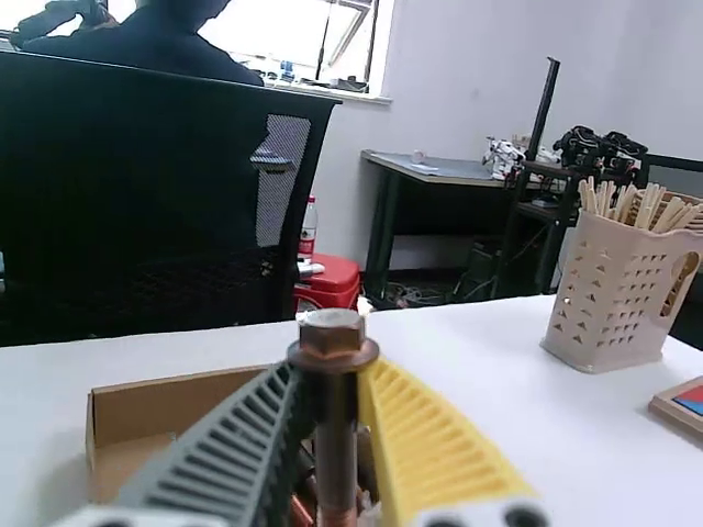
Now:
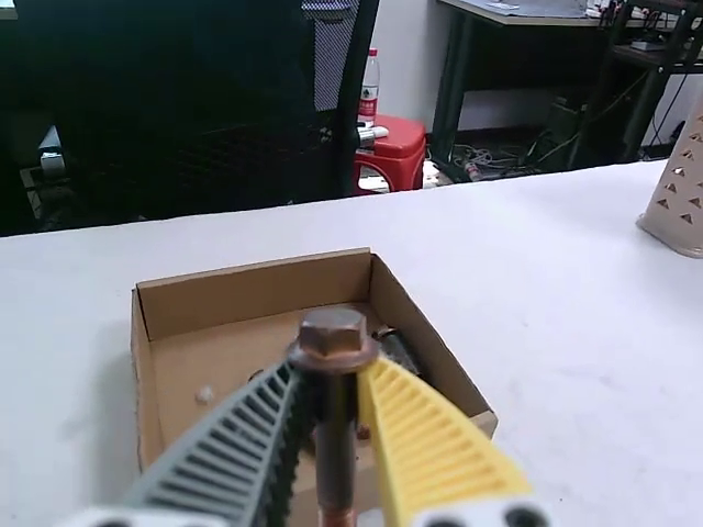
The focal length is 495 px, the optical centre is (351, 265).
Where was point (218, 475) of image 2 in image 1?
on the gripper
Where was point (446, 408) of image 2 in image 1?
on the gripper
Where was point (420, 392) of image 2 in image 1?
on the gripper
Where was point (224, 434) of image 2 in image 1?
on the gripper
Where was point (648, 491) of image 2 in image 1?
out of view
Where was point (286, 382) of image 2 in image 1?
on the gripper
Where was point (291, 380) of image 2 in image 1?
on the gripper
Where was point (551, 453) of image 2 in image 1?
out of view
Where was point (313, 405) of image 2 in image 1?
on the gripper
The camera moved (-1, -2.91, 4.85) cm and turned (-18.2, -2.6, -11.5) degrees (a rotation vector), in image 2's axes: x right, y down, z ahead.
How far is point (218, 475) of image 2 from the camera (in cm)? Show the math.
In image 1: it moves with the camera, so can't triangulate
Depth by eye ~ 8.4 cm
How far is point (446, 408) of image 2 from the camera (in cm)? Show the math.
In image 1: it moves with the camera, so can't triangulate
Depth by eye ~ 10.0 cm
